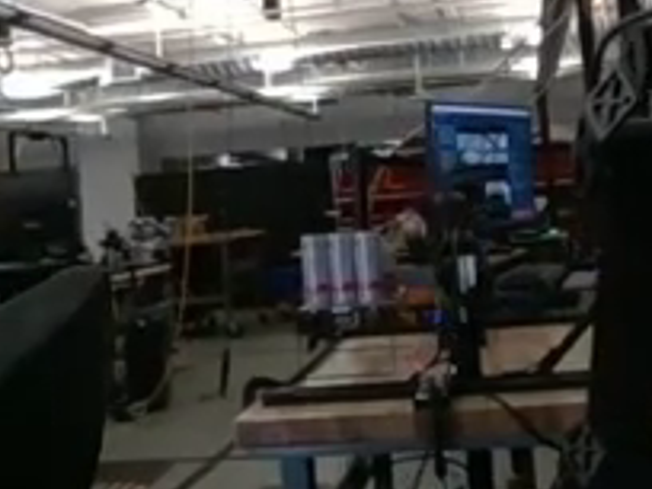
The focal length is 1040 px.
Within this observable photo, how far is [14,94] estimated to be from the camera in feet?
18.427

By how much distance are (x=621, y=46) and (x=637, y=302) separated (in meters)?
0.167

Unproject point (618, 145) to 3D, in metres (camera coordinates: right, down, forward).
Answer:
(0.170, -0.058, 0.593)

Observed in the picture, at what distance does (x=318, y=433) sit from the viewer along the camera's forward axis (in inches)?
67.41

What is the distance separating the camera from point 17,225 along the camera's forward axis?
5395 millimetres

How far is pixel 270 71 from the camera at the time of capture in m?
5.587

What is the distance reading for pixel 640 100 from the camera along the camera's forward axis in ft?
1.885

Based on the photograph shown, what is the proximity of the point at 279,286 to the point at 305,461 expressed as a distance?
12.018ft

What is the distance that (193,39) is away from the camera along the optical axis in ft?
18.362

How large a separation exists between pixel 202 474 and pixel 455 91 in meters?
2.429

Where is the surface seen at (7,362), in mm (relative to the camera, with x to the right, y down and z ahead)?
(-25, 9, 84)

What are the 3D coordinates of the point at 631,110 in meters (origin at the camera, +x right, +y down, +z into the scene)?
(0.175, -0.077, 0.581)

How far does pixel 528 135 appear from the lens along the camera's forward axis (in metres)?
2.952

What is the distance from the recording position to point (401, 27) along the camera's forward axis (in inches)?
216.75

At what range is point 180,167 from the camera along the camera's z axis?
18.375 ft

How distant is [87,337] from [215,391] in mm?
5357
